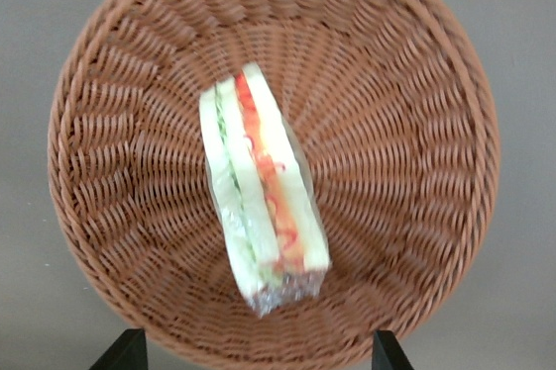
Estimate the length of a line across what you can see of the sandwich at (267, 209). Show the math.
Real size ≈ 12.4 cm
Edge pixels: (232, 77), (292, 301)
Size in the image = √((292 − 232)² + (301 − 77)²) = 232 px
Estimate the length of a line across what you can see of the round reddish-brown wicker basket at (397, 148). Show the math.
Real size ≈ 28.9 cm
Edge pixels: (49, 174), (499, 174)
Size in the image = 499 − 49 = 450 px
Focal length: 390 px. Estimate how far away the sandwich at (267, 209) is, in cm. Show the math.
Depth = focal length × real size ÷ size in the image = 390 × 12.4 ÷ 232 = 20.8 cm
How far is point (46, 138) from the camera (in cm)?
29.3
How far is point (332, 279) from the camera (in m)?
0.31
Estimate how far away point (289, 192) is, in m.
0.20
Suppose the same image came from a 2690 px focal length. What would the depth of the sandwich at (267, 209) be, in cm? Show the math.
Depth = focal length × real size ÷ size in the image = 2690 × 12.4 ÷ 232 = 143.8 cm
